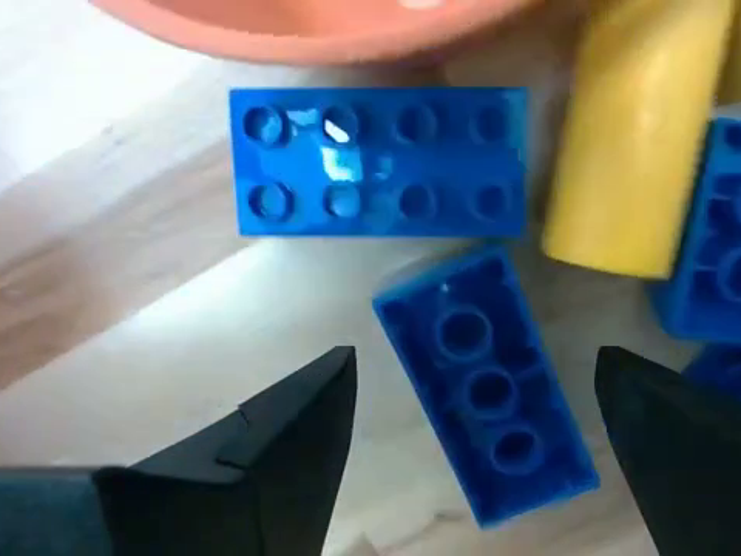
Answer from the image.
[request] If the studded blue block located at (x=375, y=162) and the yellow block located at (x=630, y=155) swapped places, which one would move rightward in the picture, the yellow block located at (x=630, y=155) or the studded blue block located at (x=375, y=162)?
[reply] the studded blue block
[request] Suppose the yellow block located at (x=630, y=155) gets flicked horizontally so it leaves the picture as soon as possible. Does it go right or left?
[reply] right
